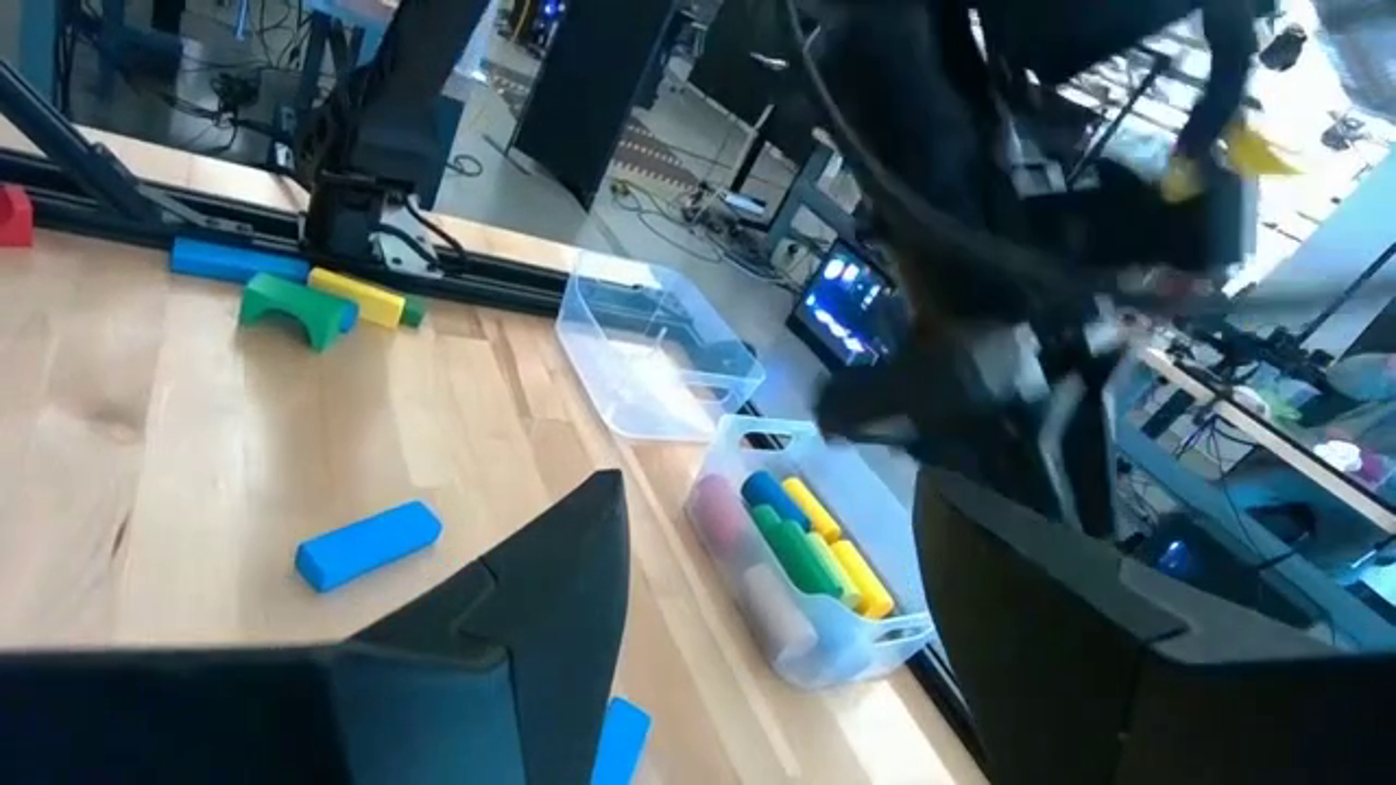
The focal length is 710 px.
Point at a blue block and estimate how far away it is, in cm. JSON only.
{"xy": [376, 541], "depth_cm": 39.4}
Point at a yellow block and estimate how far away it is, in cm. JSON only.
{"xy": [380, 304], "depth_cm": 57.8}
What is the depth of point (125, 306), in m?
0.469
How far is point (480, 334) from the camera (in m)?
0.645
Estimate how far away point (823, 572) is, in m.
0.487
